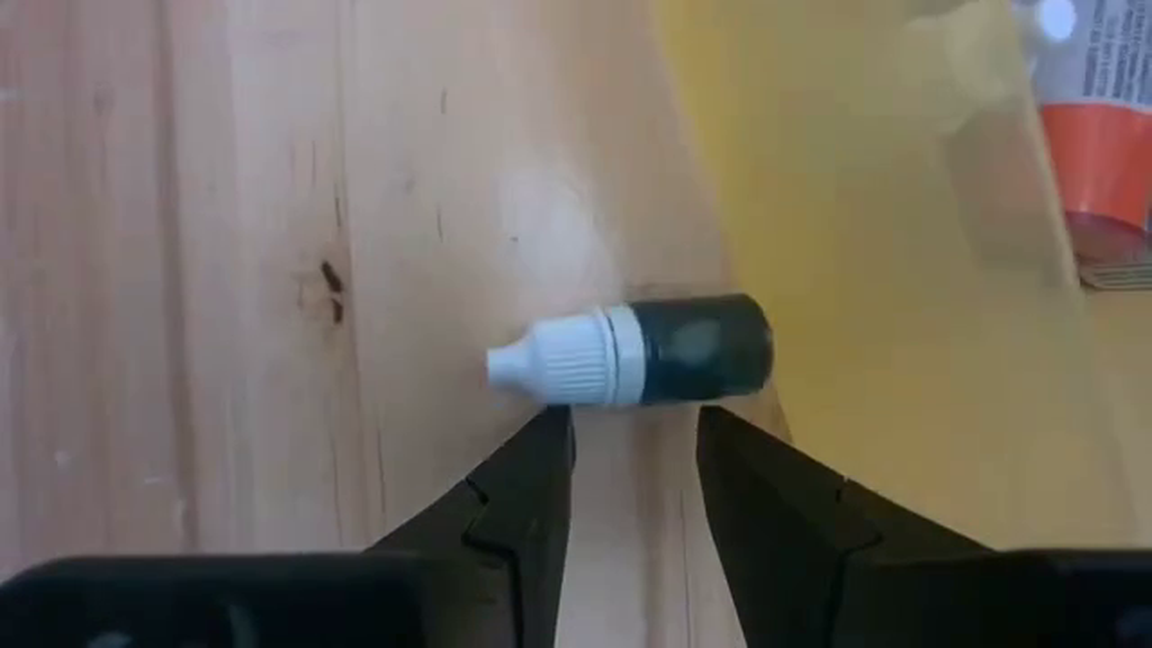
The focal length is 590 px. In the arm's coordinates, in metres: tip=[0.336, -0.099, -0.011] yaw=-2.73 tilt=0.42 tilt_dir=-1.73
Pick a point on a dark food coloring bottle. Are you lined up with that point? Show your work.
Dark food coloring bottle: pixel (670, 350)
Going straight down, the gripper lands at: (627, 423)
Offset right in the image ≈ 0.002 m
Offset up in the image ≈ 0.015 m
Image right, in the arm's axes = (cos(yaw), sin(yaw)) = (cos(-2.73), sin(-2.73)) = (-0.916, -0.400)
Image up, in the arm's axes = (-sin(yaw), cos(yaw)) = (0.400, -0.916)
Move = offset right × image right + offset up × image up = 0.002 × (-0.916, -0.400) + 0.015 × (0.400, -0.916) = (0.004, -0.015) m
Target = tip + move = (0.336, -0.099) + (0.004, -0.015) = (0.340, -0.114) m
Length of the move = √(0.004² + (-0.015)²) = 0.016 m
Lined up (within 0.02 m)? 0.016 < 0.02, so yes
